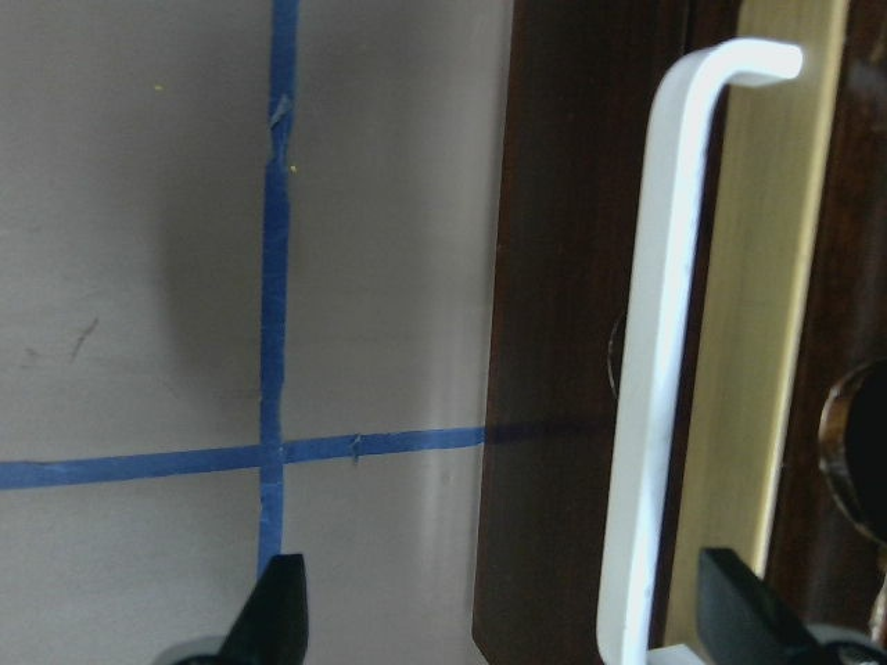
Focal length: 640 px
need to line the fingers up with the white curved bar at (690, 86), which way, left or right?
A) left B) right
B
